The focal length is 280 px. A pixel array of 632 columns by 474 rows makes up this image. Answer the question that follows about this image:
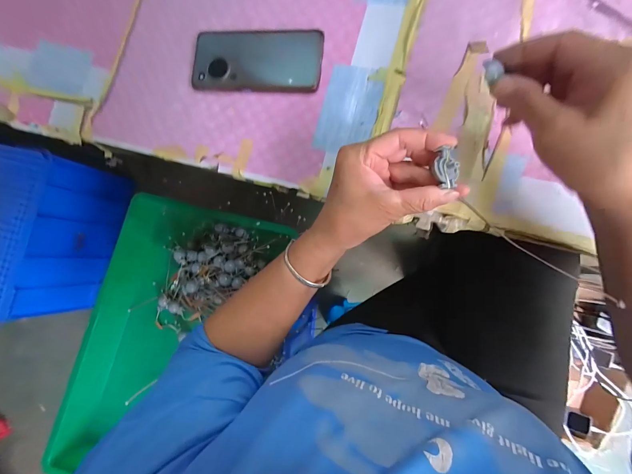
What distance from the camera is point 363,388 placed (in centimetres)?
23.7

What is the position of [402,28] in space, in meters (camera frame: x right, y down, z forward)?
(0.102, -0.246, 0.332)

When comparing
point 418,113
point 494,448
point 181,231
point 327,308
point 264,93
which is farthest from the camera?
point 327,308

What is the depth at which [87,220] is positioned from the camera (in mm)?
1121

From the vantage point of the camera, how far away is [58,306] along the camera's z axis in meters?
1.083

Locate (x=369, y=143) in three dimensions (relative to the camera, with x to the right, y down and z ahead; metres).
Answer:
(0.045, -0.079, 0.240)

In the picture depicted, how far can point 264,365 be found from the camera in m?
0.333

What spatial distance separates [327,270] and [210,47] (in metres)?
0.322

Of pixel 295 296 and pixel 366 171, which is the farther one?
pixel 295 296

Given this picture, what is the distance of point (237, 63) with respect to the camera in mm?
356

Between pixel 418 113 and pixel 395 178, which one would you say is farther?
pixel 418 113

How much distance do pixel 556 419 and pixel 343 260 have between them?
28.29 inches

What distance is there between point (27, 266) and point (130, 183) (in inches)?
21.63

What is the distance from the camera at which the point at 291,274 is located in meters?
0.295

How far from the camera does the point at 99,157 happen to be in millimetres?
1128

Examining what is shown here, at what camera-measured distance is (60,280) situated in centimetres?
105.7

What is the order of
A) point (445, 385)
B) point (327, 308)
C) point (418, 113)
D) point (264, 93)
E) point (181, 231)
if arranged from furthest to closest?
point (327, 308) > point (181, 231) > point (264, 93) > point (418, 113) > point (445, 385)

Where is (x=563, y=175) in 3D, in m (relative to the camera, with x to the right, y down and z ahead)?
(0.188, -0.046, 0.213)

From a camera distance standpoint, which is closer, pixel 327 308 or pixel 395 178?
pixel 395 178

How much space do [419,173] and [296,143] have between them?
0.160 m

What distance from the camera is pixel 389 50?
1.098ft

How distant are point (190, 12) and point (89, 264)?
118.2 centimetres

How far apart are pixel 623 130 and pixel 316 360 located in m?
0.289
